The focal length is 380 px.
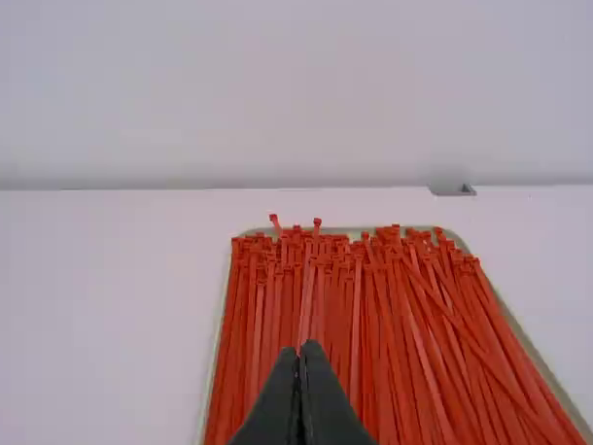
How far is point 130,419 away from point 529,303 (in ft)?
1.196

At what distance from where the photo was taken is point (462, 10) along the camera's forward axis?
475 millimetres

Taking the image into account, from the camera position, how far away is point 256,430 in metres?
0.057

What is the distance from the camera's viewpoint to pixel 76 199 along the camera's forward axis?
53.1 centimetres

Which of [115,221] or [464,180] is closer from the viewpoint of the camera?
[115,221]

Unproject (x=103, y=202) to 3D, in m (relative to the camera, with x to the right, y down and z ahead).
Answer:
(-0.266, -0.027, 0.523)

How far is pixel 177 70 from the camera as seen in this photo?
498 mm

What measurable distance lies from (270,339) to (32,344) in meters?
0.204

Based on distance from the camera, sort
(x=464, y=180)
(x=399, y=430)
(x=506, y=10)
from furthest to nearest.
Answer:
(x=464, y=180)
(x=506, y=10)
(x=399, y=430)

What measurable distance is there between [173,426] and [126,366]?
0.070 meters

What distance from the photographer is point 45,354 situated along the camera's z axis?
0.312 metres

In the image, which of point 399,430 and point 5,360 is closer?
point 399,430

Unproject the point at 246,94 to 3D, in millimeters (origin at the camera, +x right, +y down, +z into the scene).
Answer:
(-68, -174, 519)

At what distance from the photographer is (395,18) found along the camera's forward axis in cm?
47.8

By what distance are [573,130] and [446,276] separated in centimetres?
37.4

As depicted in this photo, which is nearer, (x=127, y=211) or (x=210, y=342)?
(x=210, y=342)

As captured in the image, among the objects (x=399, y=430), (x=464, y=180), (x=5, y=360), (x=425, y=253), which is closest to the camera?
(x=399, y=430)

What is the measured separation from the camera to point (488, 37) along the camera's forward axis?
1.616ft

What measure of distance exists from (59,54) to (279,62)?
0.915ft

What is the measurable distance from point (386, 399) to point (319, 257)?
161 millimetres

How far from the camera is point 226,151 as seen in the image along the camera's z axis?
1.832 feet

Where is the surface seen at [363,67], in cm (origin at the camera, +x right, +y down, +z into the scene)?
(8.9, -20.7, 50.6)

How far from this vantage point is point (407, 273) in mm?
384
